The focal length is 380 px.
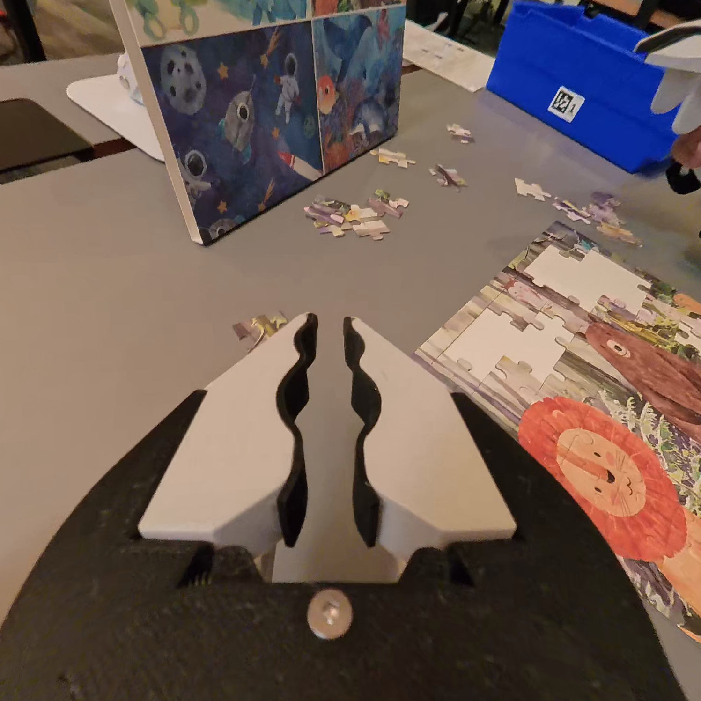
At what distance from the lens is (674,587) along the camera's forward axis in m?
0.194

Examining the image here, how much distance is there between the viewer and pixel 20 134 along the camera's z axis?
29.8 cm

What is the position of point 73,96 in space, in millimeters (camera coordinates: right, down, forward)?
(-257, -234, 342)

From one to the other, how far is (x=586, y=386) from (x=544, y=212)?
22.6 centimetres

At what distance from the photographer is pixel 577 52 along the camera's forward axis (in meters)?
0.514

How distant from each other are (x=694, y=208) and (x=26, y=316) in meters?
0.706

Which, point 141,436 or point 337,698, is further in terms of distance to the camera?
point 141,436

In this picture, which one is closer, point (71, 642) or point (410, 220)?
point (71, 642)

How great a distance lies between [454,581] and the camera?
0.202 ft

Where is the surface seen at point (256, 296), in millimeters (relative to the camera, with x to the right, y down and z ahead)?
(-64, -36, 251)

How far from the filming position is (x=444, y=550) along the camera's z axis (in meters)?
0.063

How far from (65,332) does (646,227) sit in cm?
55.8

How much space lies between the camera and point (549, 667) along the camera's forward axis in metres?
0.046

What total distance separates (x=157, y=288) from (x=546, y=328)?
0.917 feet

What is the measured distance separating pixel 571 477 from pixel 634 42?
2.463 ft

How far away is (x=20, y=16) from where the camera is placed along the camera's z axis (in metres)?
1.310

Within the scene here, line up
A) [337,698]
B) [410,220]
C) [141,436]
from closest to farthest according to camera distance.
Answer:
[337,698] → [141,436] → [410,220]

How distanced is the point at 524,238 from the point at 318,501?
31.8 cm

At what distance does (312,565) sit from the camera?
16.3 cm

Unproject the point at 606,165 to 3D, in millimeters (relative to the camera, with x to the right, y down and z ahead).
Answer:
(347, -252, 534)

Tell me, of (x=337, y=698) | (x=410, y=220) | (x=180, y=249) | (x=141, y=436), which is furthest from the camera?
(x=410, y=220)

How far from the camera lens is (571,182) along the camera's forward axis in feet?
1.549
